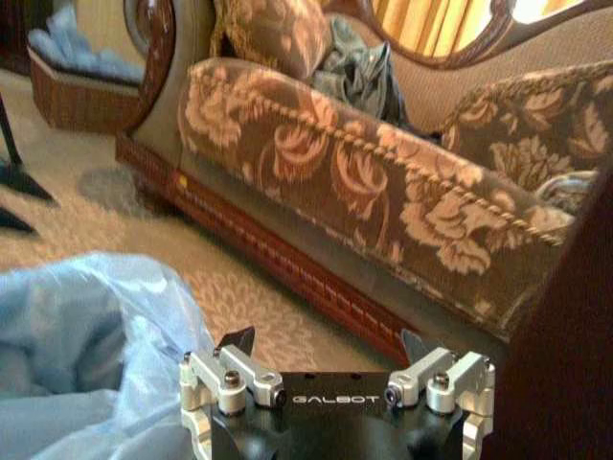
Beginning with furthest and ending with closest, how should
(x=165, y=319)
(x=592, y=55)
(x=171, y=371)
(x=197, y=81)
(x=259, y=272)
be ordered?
1. (x=592, y=55)
2. (x=259, y=272)
3. (x=197, y=81)
4. (x=165, y=319)
5. (x=171, y=371)

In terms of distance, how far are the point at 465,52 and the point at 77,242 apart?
1590mm

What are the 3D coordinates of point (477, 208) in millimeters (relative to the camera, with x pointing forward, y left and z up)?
(611, -331, 41)

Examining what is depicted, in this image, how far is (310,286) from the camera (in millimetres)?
848

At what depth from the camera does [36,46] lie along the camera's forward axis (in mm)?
1274

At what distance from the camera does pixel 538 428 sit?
31.1cm

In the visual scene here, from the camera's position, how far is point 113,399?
279 mm

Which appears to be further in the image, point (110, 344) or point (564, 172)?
point (564, 172)

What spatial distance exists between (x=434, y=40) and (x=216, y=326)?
1.367 meters

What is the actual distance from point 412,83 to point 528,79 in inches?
18.46

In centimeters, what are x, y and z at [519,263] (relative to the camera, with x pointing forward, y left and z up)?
(58.7, -39.9, -3.8)

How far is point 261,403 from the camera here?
0.410 feet

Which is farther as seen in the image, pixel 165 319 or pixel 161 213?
pixel 161 213

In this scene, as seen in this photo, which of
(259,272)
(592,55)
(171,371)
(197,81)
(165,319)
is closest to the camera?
(171,371)

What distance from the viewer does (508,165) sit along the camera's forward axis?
42.01 inches

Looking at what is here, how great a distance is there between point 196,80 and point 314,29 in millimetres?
536

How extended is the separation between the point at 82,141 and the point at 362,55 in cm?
118.8

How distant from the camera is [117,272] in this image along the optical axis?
36.9 cm

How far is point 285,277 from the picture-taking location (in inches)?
34.52

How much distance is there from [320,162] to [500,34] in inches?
45.95

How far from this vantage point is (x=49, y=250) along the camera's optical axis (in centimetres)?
78.4

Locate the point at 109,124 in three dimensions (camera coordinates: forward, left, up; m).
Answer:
(1.447, 0.927, 0.392)

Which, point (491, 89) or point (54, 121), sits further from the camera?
point (54, 121)
